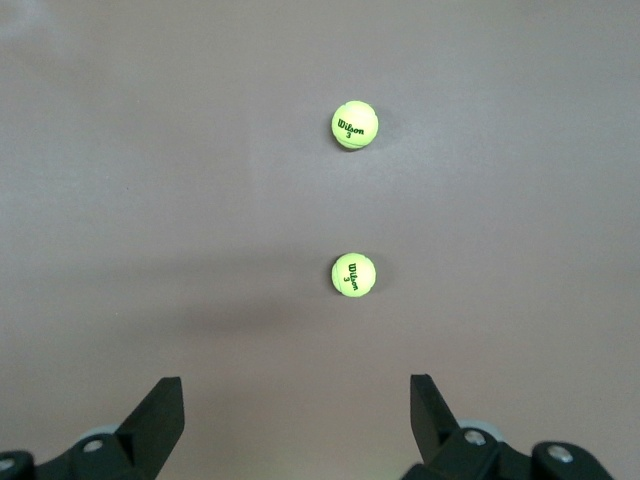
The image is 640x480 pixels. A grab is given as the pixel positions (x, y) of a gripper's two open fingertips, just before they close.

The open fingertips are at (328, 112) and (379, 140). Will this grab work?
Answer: Yes

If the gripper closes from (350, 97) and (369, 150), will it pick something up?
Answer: Yes

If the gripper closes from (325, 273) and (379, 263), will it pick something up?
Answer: Yes

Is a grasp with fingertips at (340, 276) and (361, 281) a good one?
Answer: No

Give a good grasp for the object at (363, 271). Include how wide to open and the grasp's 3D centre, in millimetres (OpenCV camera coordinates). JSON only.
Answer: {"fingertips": [[327, 283], [378, 262]], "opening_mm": 88, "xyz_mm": [48, 50, 619]}

